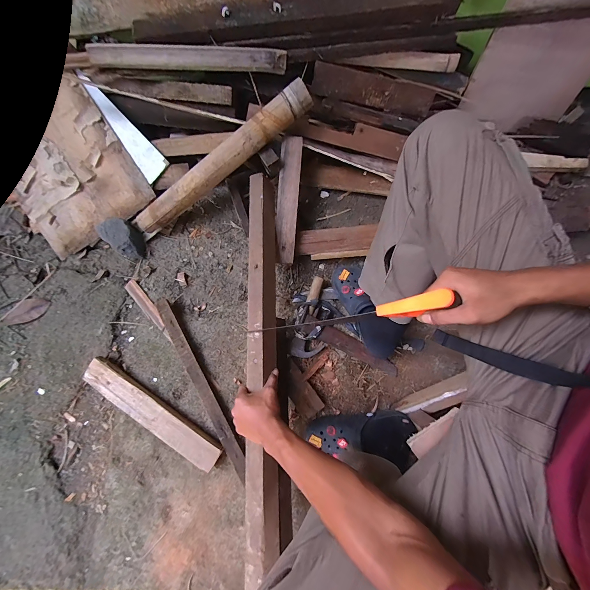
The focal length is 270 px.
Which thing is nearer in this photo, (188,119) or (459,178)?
(459,178)

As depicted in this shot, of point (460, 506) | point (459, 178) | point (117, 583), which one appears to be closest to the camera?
point (460, 506)

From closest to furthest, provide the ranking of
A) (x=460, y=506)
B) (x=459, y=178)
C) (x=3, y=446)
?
(x=460, y=506) → (x=459, y=178) → (x=3, y=446)

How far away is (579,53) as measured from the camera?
0.686 metres

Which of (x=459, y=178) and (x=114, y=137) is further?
(x=114, y=137)

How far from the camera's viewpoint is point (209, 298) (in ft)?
2.529

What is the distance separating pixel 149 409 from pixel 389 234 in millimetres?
674

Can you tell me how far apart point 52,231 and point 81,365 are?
38.8 cm

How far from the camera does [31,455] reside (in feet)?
2.248

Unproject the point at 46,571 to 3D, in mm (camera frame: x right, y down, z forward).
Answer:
(-568, 630, 624)

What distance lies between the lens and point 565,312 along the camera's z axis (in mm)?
360

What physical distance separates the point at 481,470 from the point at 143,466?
2.364ft

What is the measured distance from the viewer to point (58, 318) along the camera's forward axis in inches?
29.70

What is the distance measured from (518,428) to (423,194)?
33.0cm

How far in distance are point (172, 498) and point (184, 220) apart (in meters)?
0.721

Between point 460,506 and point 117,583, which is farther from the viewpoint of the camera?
point 117,583

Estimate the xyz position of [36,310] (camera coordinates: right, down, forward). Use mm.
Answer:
(-714, 41, 754)

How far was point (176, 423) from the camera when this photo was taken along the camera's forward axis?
653 millimetres

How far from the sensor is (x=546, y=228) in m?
0.363

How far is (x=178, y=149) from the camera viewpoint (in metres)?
0.744

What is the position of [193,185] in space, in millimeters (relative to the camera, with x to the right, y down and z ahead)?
(-251, -271, 677)

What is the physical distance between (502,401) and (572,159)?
83.9 cm

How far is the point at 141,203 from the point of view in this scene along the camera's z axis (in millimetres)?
772
